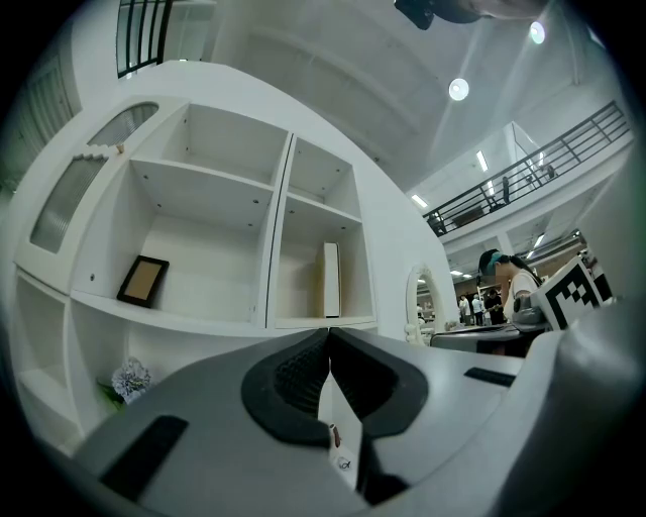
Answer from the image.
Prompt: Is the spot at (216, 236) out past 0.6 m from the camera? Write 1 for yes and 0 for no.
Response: 0

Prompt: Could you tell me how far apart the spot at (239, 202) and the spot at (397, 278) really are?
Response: My estimate is 0.905 m.

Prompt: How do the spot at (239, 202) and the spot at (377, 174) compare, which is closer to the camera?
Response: The spot at (239, 202) is in front.

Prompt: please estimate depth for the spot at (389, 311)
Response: The depth is 0.751 m.

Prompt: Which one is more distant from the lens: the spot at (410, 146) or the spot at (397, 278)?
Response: Farther: the spot at (410, 146)

